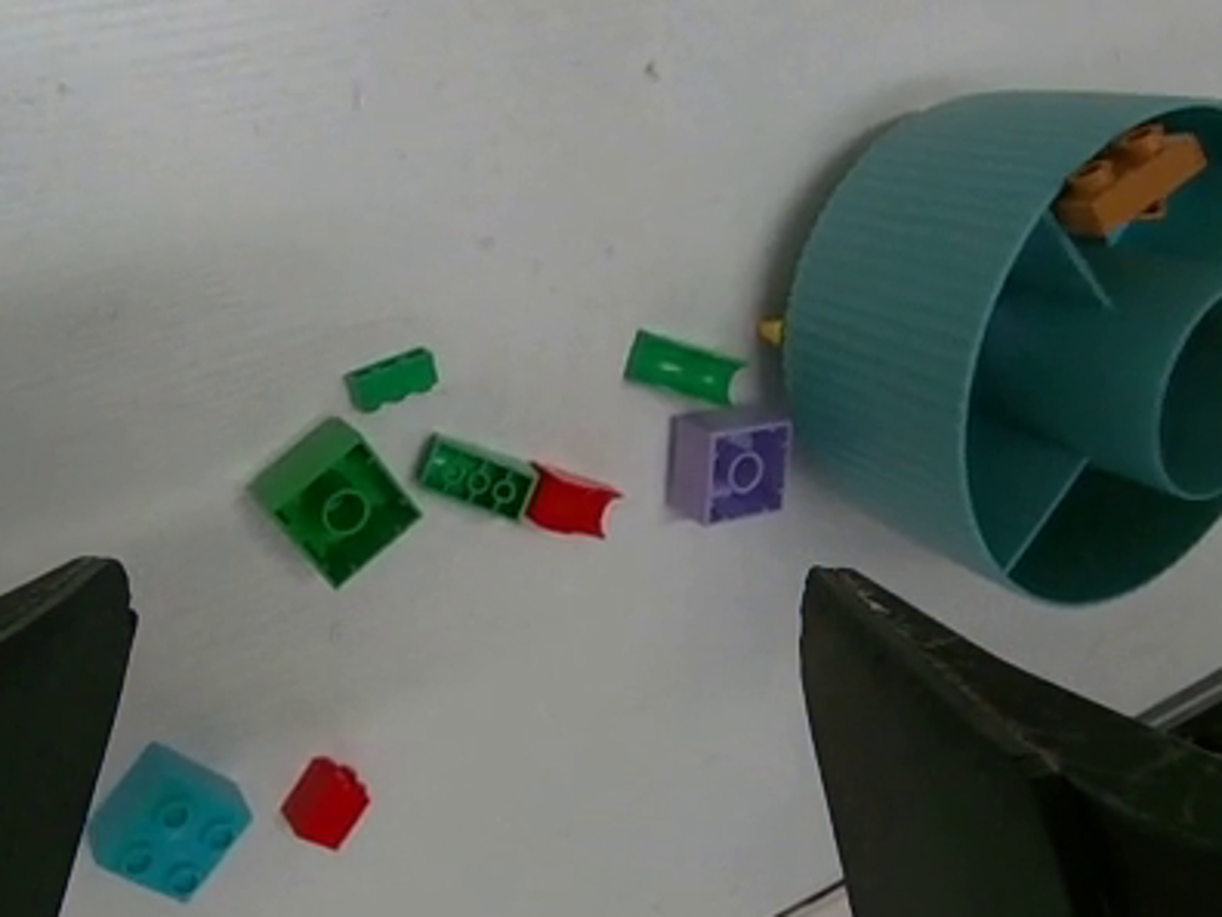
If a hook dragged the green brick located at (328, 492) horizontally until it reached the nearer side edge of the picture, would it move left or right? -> left
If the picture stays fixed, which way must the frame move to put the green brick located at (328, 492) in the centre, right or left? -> left
